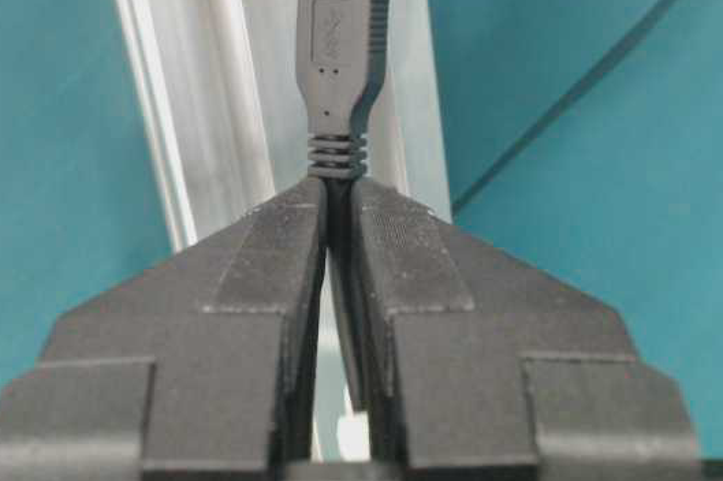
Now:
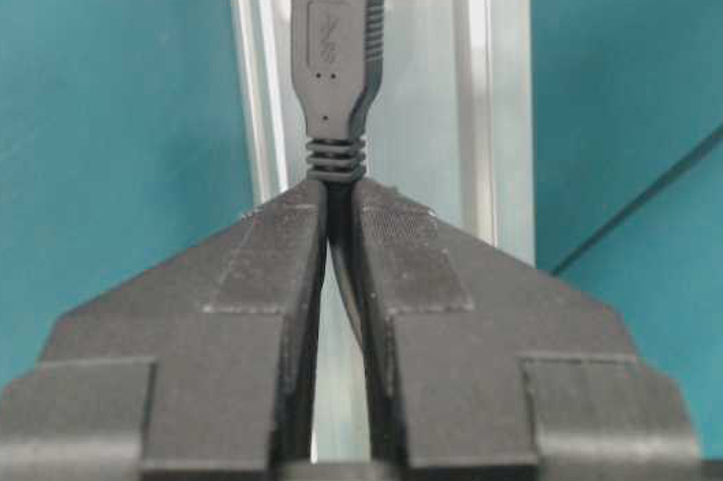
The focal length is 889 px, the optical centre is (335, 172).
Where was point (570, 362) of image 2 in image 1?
on the gripper
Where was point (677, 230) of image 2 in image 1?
[603, 133]
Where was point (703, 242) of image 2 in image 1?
[631, 145]
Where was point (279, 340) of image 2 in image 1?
on the gripper
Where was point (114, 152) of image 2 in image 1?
out of view
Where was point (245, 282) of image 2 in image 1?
on the gripper
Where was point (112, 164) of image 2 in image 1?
out of view
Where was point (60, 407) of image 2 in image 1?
on the gripper
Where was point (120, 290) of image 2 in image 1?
on the gripper
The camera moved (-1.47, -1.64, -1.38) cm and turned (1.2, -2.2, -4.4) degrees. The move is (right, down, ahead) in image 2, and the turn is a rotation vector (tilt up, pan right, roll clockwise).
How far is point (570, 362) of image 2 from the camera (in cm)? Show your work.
Same point in image 1: it moves with the camera, so can't triangulate
Depth: about 8.2 cm
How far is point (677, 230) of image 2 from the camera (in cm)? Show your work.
Same point in image 1: (603, 133)
Lens distortion: small
With the camera's turn undone = (603, 133) rotated by (-1.2, 2.2, 4.4) degrees = (642, 173)
Parallax in y = 173 - 230 = -57 px
Pixels from centre = 173 - 172 = 1 px
Depth = (focal length * move down - pixels from centre * move ahead) / parallax = (889 * (-1.64) - 1 * (-1.38)) / (-57) = (-1457.96 - (-1.38)) / (-57) = -1456.58 / (-57) = 25.6 cm
